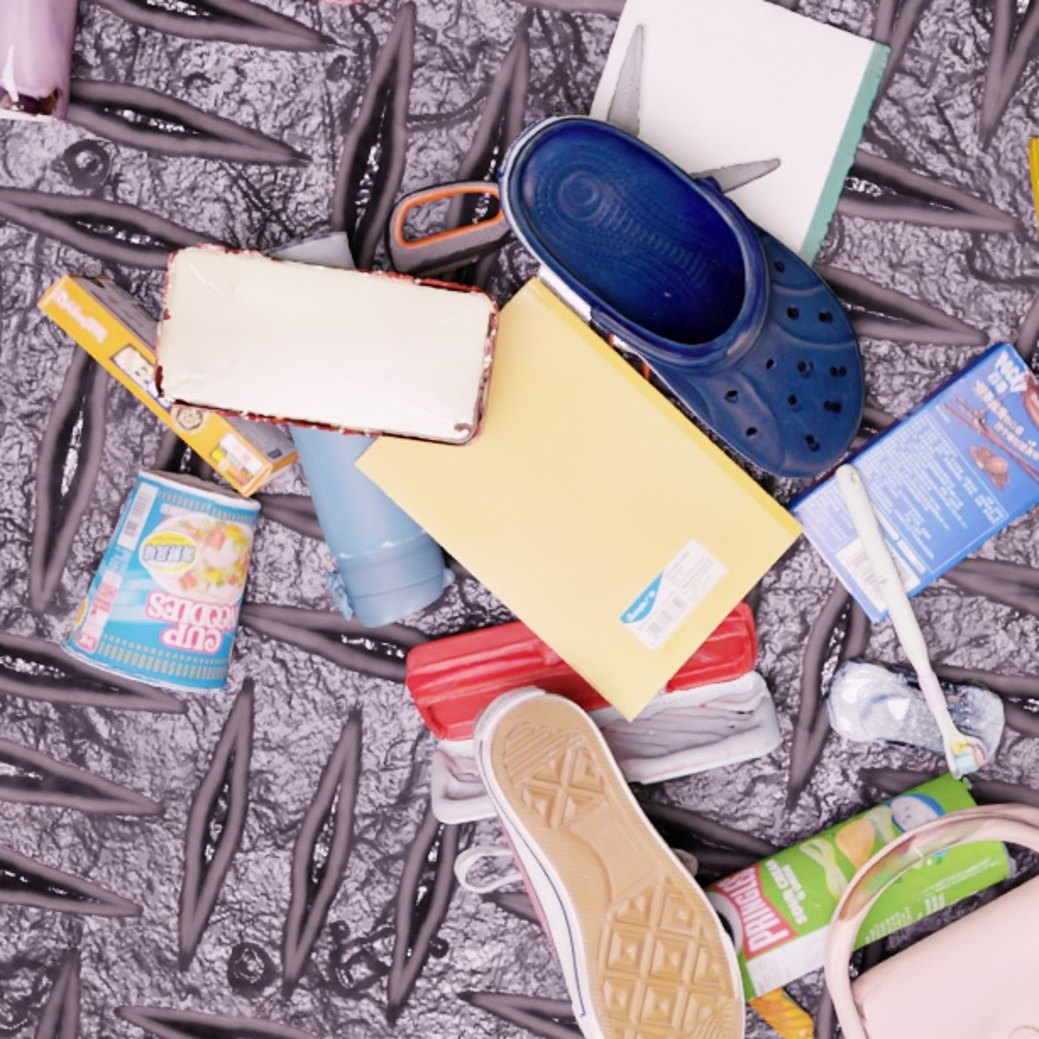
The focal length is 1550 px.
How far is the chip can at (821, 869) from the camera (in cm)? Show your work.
Edge pixels: (741, 967), (1001, 843)
Physical size across the view ~ 16.5 cm
Size in pixels = sqrt((1001 - 741)**2 + (967 - 843)**2) = 288 px
Distance = focal length * physical size / size in pixels = 1550 * 16.5 / 288 = 88.8 cm
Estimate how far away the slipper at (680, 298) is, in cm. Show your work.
Edge pixels: (521, 136), (854, 437)
Physical size across the view ~ 23.9 cm
Size in pixels = sqrt((854 - 521)**2 + (437 - 136)**2) = 449 px
Distance = focal length * physical size / size in pixels = 1550 * 23.9 / 449 = 82.5 cm
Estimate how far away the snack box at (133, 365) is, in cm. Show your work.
Edge pixels: (61, 277), (276, 477)
Physical size across the view ~ 16.5 cm
Size in pixels = sqrt((276 - 61)**2 + (477 - 277)**2) = 294 px
Distance = focal length * physical size / size in pixels = 1550 * 16.5 / 294 = 87.0 cm
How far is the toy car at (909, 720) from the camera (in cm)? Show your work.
Edge pixels: (827, 695), (1005, 727)
Physical size across the view ~ 10.6 cm
Size in pixels = sqrt((1005 - 827)**2 + (727 - 695)**2) = 181 px
Distance = focal length * physical size / size in pixels = 1550 * 10.6 / 181 = 90.8 cm
